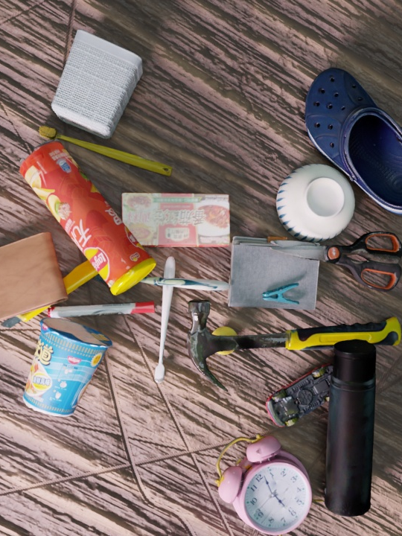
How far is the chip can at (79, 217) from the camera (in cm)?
91.6
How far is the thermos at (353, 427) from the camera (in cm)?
97.4
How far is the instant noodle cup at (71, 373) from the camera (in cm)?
91.4
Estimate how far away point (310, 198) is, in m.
0.961
